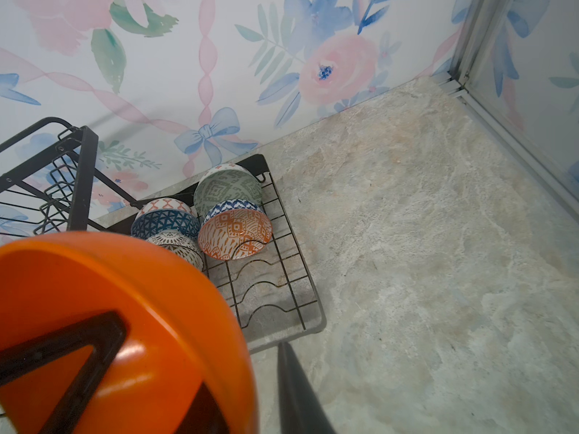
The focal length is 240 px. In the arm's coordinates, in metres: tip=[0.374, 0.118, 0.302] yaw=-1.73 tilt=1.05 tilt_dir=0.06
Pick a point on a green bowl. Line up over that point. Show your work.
Green bowl: at (228, 184)
Going straight down, the gripper lands at: (251, 356)
Error right in the picture ≈ -0.105 m
Error up in the picture ≈ 0.236 m
Picture right, in the arm's axes = (cos(yaw), sin(yaw)) = (cos(-1.73), sin(-1.73)) = (-0.159, -0.987)
Picture up, in the arm's axes = (-sin(yaw), cos(yaw)) = (0.987, -0.159)
Move = error right × picture right + error up × picture up = -0.105 × (-0.159, -0.987) + 0.236 × (0.987, -0.159) = (0.250, 0.066) m
Target = tip + move = (0.374, 0.118) + (0.250, 0.066) = (0.624, 0.184) m
Distance to move = √(0.250² + 0.066²) = 0.259 m
Lined up before moving (within 0.02 m)? 0.259 ≥ 0.02, so no
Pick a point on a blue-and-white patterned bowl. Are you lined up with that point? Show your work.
Blue-and-white patterned bowl: at (160, 220)
Going straight down, the gripper lands at: (251, 356)
Error right in the picture ≈ -0.225 m
Error up in the picture ≈ 0.198 m
Picture right, in the arm's axes = (cos(yaw), sin(yaw)) = (cos(-1.73), sin(-1.73)) = (-0.159, -0.987)
Picture up, in the arm's axes = (-sin(yaw), cos(yaw)) = (0.987, -0.159)
Move = error right × picture right + error up × picture up = -0.225 × (-0.159, -0.987) + 0.198 × (0.987, -0.159) = (0.231, 0.191) m
Target = tip + move = (0.374, 0.118) + (0.231, 0.191) = (0.605, 0.309) m
Distance to move = √(0.231² + 0.191²) = 0.300 m
Lined up (within 0.02 m)? 0.300 ≥ 0.02, so no
